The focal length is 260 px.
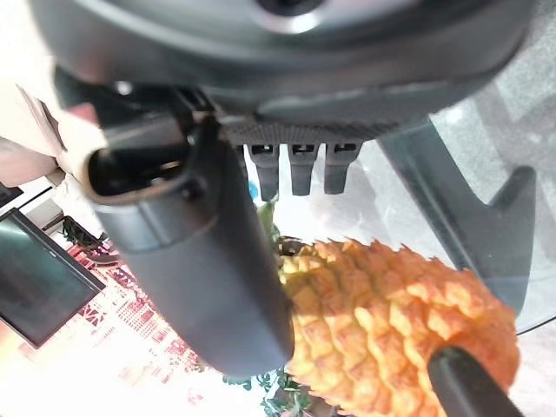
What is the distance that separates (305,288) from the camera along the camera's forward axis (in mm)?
148

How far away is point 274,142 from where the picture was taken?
0.093 meters

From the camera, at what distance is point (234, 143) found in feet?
0.295

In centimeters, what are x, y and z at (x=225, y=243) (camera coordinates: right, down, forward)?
(-1.2, 0.6, 6.0)

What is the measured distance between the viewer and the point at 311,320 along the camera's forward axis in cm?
13.8

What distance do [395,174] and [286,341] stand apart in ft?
0.950

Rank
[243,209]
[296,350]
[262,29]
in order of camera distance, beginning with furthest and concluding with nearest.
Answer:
[296,350] > [243,209] > [262,29]

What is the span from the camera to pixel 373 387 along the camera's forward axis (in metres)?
0.127

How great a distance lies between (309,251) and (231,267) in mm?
110

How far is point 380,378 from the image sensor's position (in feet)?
0.418

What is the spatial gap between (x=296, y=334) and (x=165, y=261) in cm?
10.0

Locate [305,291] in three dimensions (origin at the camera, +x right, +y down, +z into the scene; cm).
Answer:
(1.6, 4.2, 14.7)

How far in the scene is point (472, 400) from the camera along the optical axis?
0.335ft

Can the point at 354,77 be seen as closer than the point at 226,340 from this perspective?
Yes

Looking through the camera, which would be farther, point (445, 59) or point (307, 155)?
point (307, 155)

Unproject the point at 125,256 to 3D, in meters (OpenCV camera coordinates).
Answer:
(-0.033, 0.009, 0.058)

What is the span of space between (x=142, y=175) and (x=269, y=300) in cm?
4.8

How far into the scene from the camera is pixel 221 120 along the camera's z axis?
0.202 ft

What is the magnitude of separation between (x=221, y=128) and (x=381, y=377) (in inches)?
5.32

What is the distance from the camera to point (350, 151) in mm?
125

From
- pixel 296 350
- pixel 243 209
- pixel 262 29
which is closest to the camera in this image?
pixel 262 29

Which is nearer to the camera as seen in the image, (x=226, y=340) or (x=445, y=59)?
(x=445, y=59)

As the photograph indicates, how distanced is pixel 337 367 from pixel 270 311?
0.078 m
